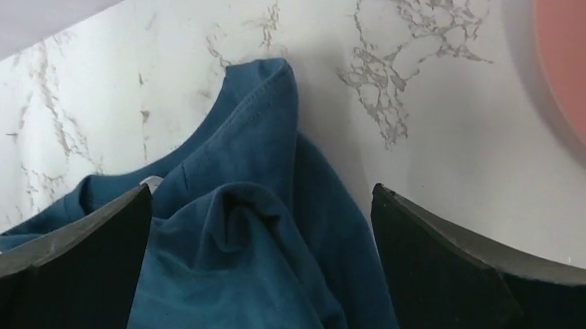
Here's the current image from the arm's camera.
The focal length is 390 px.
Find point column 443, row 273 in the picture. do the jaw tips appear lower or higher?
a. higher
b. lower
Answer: a. higher
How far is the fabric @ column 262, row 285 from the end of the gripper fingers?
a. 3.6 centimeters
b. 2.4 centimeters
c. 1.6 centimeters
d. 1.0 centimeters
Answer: a. 3.6 centimeters
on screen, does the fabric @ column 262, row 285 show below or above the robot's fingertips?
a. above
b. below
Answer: b. below
